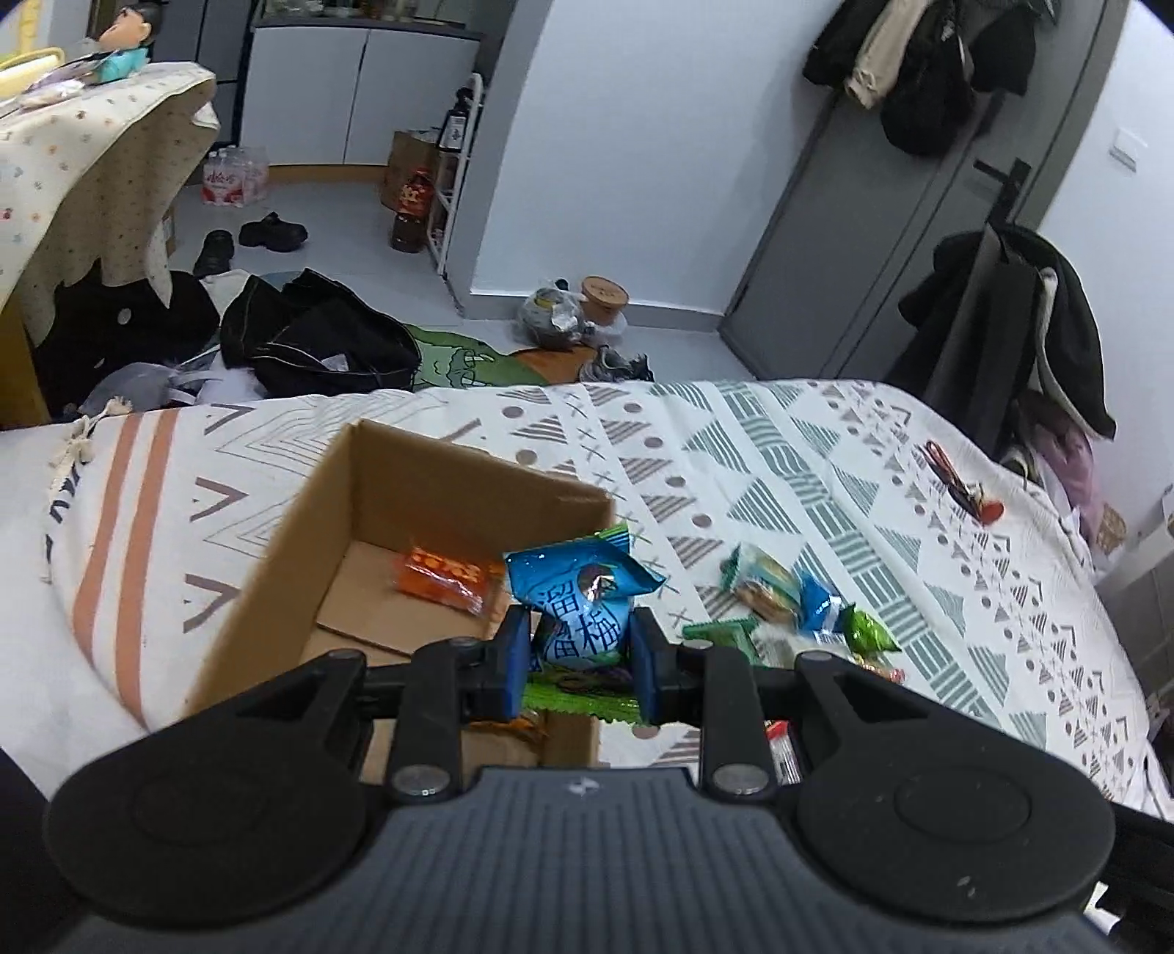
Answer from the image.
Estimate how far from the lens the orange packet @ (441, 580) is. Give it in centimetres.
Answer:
30.7
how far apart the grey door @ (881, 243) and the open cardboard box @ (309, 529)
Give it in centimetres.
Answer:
153.8
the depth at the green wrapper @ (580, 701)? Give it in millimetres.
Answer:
135
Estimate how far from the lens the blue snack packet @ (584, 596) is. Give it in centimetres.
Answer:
14.2
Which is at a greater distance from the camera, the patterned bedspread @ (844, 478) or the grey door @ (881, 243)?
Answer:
grey door
